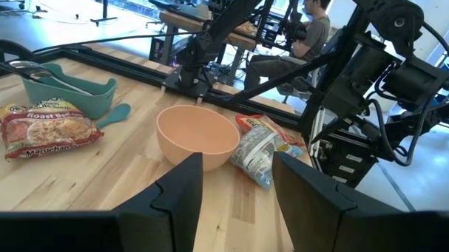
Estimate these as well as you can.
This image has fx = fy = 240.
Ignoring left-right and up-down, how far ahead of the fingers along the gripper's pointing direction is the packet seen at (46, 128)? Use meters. Approx. 0.232 meters.
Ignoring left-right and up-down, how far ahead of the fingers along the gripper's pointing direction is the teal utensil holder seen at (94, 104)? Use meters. Approx. 0.345 meters.
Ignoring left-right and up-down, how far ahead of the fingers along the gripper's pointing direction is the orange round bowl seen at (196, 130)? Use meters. Approx. 0.353 meters.
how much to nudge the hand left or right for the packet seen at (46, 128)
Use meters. 0.270 meters to the left.
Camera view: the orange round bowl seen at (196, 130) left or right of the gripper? Left.
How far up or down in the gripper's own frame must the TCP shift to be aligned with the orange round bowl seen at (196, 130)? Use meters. 0.127 meters down.
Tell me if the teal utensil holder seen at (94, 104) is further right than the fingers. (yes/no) No.
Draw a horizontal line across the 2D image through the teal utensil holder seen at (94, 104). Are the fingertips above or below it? Below.
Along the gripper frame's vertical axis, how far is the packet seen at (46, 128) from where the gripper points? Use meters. 0.076 meters down.
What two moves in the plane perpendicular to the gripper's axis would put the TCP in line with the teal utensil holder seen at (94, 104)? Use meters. 0.253 meters to the left, 0.071 meters down.
